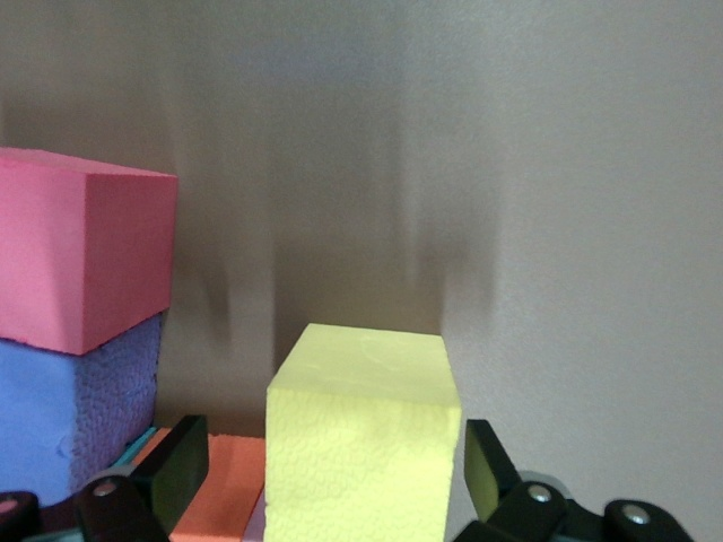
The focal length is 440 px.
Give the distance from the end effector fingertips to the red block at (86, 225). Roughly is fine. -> Right now, the red block at (86, 225) is 0.11 m from the gripper tips.
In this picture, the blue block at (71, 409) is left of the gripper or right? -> The lateral correction needed for the blue block at (71, 409) is to the left.
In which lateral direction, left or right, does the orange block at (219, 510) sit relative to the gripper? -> With respect to the fingers, the orange block at (219, 510) is located on the left.
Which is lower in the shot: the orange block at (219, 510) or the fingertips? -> The orange block at (219, 510) is lower in the shot.
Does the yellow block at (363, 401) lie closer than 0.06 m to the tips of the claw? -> yep
